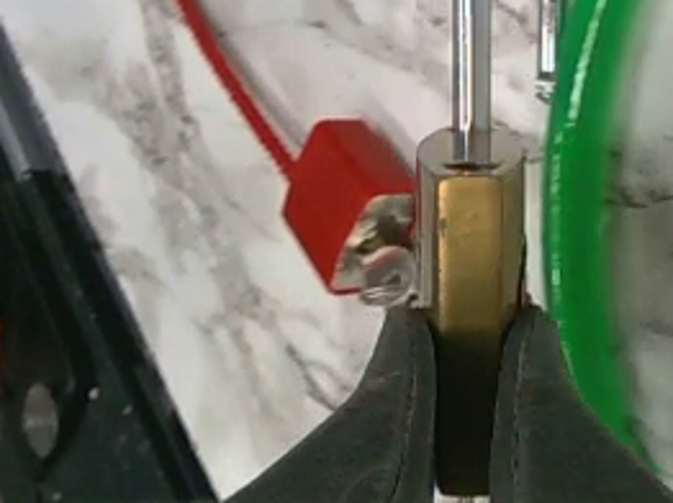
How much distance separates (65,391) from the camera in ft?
1.367

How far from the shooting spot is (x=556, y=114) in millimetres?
201

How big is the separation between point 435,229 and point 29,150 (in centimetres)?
36.8

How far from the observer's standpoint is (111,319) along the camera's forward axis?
411 millimetres

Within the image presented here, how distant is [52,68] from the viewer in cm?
44.0

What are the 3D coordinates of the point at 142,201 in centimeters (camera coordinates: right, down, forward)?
(-6.7, -1.8, 37.7)

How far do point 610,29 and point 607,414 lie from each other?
0.253 ft

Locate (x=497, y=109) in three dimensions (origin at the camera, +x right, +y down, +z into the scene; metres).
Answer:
(0.037, -0.033, 0.229)

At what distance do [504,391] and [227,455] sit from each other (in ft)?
0.769

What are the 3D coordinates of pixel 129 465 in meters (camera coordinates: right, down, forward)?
(-0.073, 0.078, 0.392)

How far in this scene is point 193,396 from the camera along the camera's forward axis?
349 millimetres

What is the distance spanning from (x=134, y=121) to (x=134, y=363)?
9.1 centimetres

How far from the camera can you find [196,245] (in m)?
0.346

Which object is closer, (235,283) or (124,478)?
(235,283)

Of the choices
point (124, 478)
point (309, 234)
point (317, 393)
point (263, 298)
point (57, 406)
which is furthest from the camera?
point (57, 406)

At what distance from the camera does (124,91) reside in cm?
38.7

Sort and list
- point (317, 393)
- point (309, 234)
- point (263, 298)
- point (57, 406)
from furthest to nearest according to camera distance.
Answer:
point (57, 406) → point (263, 298) → point (317, 393) → point (309, 234)

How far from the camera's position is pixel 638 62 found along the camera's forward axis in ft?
0.641

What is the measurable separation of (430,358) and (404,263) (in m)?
0.124

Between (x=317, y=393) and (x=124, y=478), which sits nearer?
(x=317, y=393)

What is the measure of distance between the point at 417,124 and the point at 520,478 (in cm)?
17.5

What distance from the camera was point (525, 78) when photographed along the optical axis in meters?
0.222

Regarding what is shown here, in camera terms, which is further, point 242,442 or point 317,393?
point 242,442
